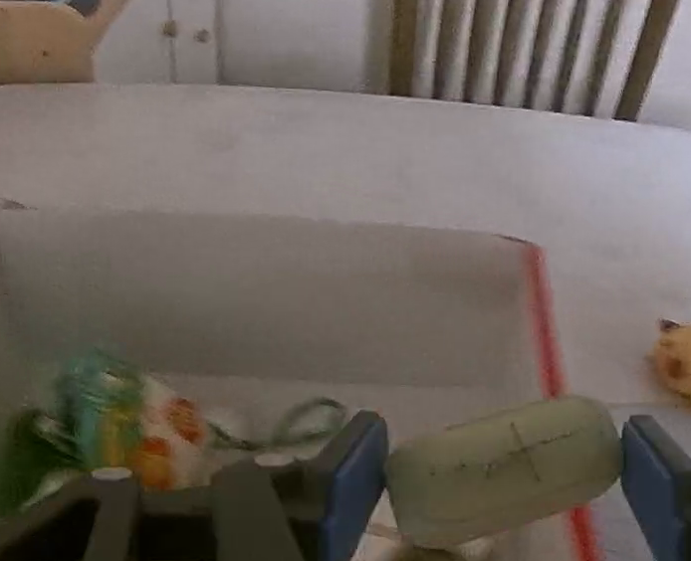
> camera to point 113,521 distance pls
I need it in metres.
I'd say 0.088 m.
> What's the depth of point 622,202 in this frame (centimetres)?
It's 53.0 cm away.
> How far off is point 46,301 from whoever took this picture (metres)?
About 0.374 m from the camera.
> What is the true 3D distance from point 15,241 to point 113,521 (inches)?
Best guess: 11.7 in.
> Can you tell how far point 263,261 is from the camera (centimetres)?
Its depth is about 35.2 cm.
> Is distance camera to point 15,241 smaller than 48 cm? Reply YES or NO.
YES
